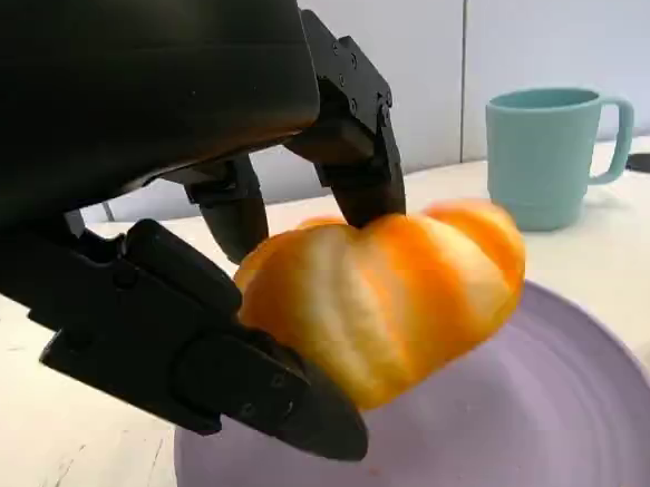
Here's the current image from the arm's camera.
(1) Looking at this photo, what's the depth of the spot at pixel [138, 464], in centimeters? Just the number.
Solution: 20.2
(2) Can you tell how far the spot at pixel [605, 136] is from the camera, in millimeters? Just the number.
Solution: 509
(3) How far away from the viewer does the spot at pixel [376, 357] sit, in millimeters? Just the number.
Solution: 116
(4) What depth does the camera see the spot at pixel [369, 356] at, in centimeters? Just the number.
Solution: 11.5
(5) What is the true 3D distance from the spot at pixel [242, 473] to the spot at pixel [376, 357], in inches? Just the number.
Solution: 4.2
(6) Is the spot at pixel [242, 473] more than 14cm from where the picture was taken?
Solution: yes
